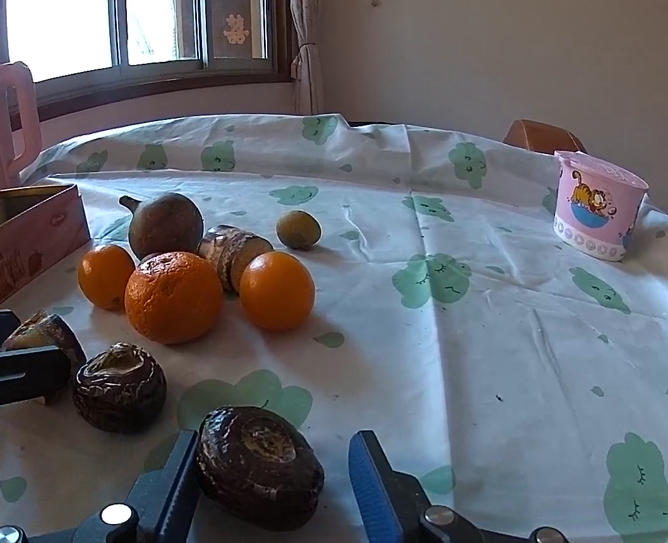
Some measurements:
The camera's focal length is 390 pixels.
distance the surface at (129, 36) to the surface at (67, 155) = 126 cm
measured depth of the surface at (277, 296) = 17 cm
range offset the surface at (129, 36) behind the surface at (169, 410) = 113 cm
